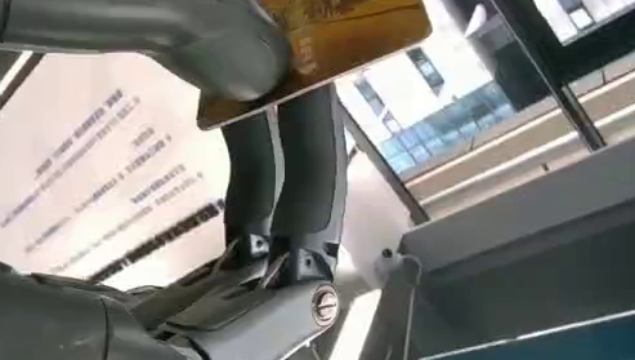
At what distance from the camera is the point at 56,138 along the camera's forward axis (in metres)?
3.71

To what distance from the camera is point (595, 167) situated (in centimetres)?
347.1

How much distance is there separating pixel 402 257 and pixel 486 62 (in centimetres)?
150.6

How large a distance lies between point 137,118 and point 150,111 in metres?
0.11

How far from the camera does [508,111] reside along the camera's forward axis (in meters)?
3.83

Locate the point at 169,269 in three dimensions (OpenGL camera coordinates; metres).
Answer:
(-1.010, -0.603, -3.745)

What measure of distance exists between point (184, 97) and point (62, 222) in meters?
1.45

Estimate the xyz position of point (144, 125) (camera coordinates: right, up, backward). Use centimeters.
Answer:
(-109.2, 34.3, -344.9)

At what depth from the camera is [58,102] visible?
3.62m

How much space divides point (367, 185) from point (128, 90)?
1827 mm

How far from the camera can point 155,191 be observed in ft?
11.73

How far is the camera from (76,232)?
388.7 centimetres

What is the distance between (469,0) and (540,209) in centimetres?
140.9

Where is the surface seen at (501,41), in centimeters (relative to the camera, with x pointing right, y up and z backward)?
(115.1, 86.9, -355.4)

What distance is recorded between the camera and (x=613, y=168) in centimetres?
343.9

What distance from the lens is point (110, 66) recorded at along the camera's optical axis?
341.0 cm

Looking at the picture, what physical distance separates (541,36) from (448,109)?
3.614 ft

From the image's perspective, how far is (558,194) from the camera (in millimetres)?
3620
